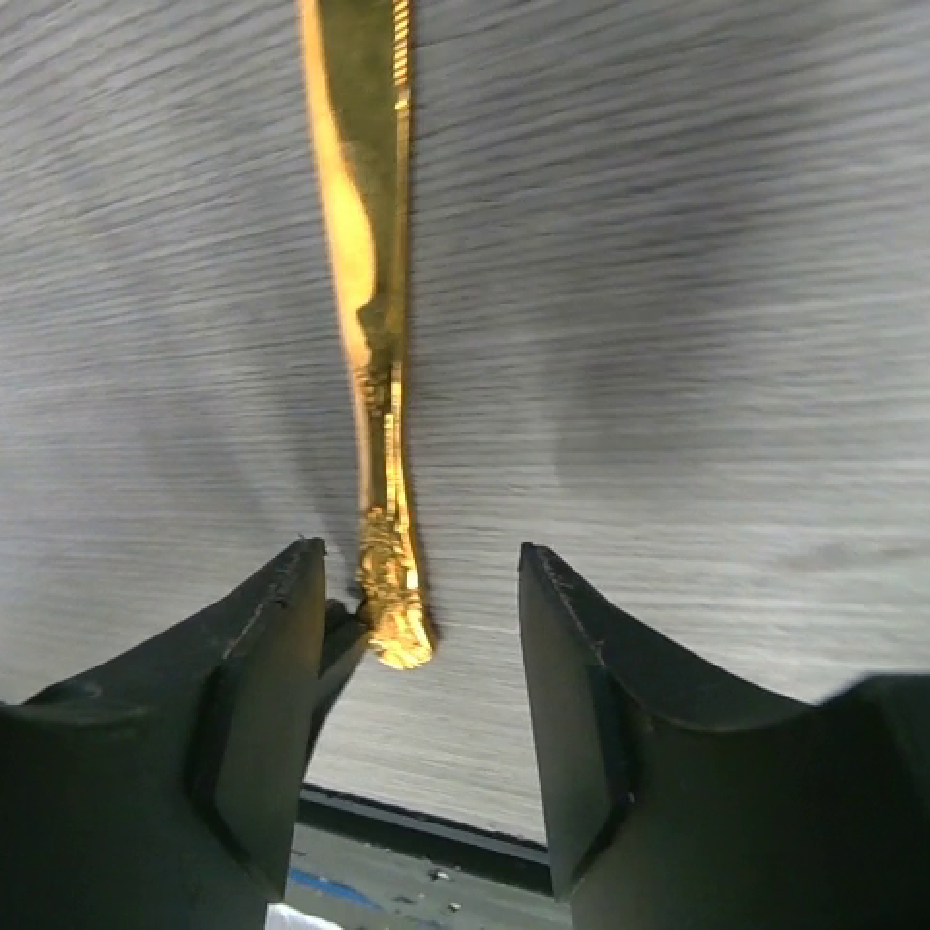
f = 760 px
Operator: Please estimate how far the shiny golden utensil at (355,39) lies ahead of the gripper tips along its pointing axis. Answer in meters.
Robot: About 0.048 m.
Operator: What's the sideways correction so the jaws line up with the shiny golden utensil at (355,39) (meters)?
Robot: Left: 0.010 m.
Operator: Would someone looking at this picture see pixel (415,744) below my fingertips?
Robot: Yes.
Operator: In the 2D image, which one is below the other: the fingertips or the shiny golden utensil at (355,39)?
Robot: The fingertips.
